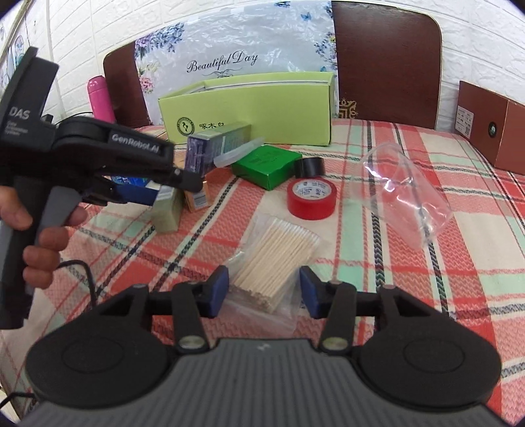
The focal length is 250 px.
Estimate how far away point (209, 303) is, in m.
0.09
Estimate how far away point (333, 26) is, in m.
0.34
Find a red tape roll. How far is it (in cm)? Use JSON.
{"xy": [312, 199], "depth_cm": 21.2}
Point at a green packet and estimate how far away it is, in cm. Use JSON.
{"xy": [266, 166], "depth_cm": 26.3}
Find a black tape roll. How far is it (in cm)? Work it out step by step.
Location: (312, 166)
Edge pixels: (294, 169), (324, 166)
Apparent size = sqrt((324 - 294)**2 + (169 - 166)**2) = 30 px
Actual size ~ 3.1 cm
Distance = focal length * actual size / apparent size = 250 * 3.1 / 30 = 25.8 cm
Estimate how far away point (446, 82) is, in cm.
33.7
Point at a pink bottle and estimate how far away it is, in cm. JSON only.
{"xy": [100, 99], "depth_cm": 52.5}
